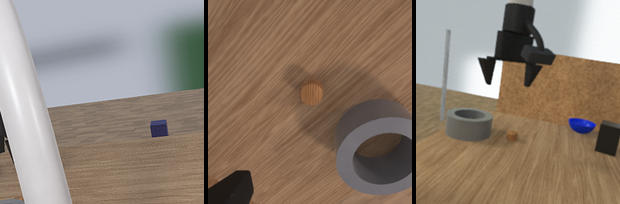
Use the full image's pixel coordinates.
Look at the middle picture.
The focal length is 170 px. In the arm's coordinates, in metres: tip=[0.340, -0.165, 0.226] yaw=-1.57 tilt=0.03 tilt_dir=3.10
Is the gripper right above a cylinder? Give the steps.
Cylinder: pixel (311, 91)
Going straight down, the gripper lands at: (334, 91)
Offset right in the picture ≈ -0.027 m
Offset up in the picture ≈ 0.007 m
Picture right, in the arm's axes = (cos(yaw), sin(yaw)) = (cos(-1.57), sin(-1.57)) = (0.001, -1.000)
Picture up, in the arm's axes = (-sin(yaw), cos(yaw)) = (1.000, 0.001)
Move = offset right * picture right + offset up * picture up = -0.027 * (0.001, -1.000) + 0.007 * (1.000, 0.001) = (0.007, 0.027) m
Target = tip + move = (0.340, -0.165) + (0.007, 0.027) = (0.347, -0.138) m
Distance to move = sqrt(0.007^2 + 0.027^2) = 0.028 m
Lined up (within 0.02 m)? 0.028 >= 0.02, so no
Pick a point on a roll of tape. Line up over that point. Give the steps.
Roll of tape: pixel (390, 164)
Going straight down, the gripper lands at: (334, 91)
Offset right in the picture ≈ 0.079 m
Offset up in the picture ≈ -0.097 m
Picture right, in the arm's axes = (cos(yaw), sin(yaw)) = (cos(-1.57), sin(-1.57)) = (0.001, -1.000)
Picture up, in the arm's axes = (-sin(yaw), cos(yaw)) = (1.000, 0.001)
Move = offset right * picture right + offset up * picture up = 0.079 * (0.001, -1.000) + (-0.097) * (1.000, 0.001) = (-0.097, -0.079) m
Target = tip + move = (0.340, -0.165) + (-0.097, -0.079) = (0.243, -0.244) m
Distance to move = sqrt((-0.097)^2 + (-0.079)^2) = 0.125 m
Lined up already (within 0.02 m)? 0.125 >= 0.02, so no
